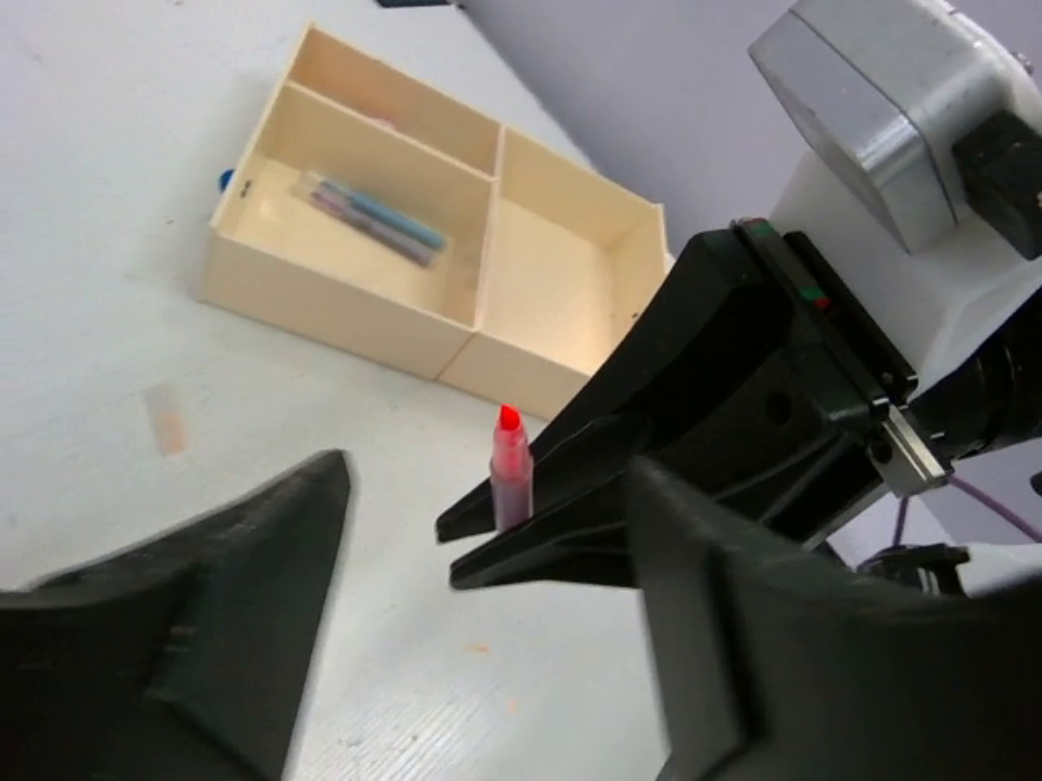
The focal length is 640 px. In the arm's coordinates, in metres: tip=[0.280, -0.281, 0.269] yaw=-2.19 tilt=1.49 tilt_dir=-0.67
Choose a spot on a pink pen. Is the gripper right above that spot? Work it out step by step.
Pink pen: pixel (512, 456)
Going straight down, the gripper lands at: (260, 662)
Gap right in the image ≈ 0.006 m
Gap up in the image ≈ 0.003 m
Image right, in the arm's axes = (cos(yaw), sin(yaw)) = (cos(-2.19), sin(-2.19)) = (-0.580, -0.814)
Image up, in the arm's axes = (-sin(yaw), cos(yaw)) = (0.814, -0.580)
Move = gap right * image right + gap up * image up = 0.006 * (-0.580, -0.814) + 0.003 * (0.814, -0.580) = (-0.001, -0.007) m
New position = tip + move = (0.280, -0.281) + (-0.001, -0.007) = (0.279, -0.288) m
Distance to move = sqrt((-0.001)^2 + (-0.007)^2) = 0.007 m
Lined up (within 0.02 m)? 0.007 < 0.02, so yes
